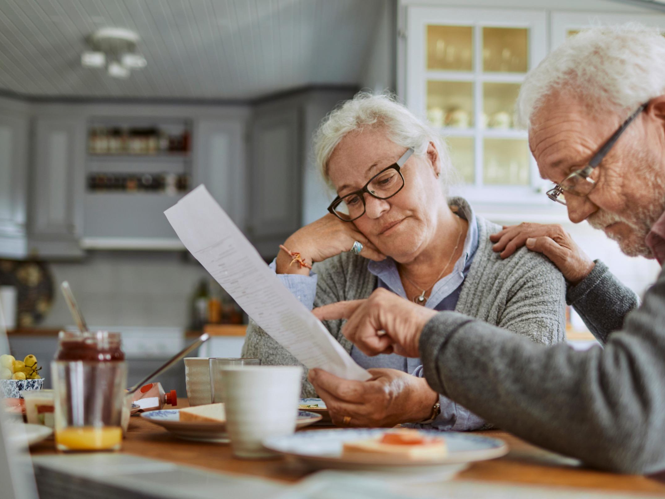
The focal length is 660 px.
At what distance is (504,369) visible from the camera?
0.63 m

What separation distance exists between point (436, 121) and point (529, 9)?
69 cm

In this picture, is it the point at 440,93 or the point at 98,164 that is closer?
the point at 440,93

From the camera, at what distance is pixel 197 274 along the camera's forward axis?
16.5 feet

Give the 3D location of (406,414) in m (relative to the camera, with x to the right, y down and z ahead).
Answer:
(0.11, 0.24, 0.98)

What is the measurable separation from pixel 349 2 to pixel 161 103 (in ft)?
6.51

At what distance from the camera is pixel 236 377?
0.67 m

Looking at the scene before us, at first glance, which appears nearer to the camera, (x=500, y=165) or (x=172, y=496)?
(x=172, y=496)

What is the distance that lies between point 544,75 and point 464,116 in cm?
222

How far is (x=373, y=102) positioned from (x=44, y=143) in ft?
12.8

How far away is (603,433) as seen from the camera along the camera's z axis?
1.90 ft

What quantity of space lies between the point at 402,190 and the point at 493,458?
0.86 metres

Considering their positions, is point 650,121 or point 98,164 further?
point 98,164

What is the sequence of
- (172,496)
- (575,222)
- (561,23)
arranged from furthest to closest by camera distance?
(561,23) → (575,222) → (172,496)

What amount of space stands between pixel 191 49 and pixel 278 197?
1.12 meters

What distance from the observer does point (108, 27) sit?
3.56 m

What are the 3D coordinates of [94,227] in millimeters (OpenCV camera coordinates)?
(-1684, -159, 4739)

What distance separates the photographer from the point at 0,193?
180 inches

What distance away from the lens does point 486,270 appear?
134 centimetres

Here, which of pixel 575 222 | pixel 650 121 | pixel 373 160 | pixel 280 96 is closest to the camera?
pixel 650 121

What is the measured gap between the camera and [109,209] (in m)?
4.74

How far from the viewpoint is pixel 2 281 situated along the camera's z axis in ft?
15.6

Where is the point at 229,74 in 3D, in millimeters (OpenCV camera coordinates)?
(-657, -1111, 4239)
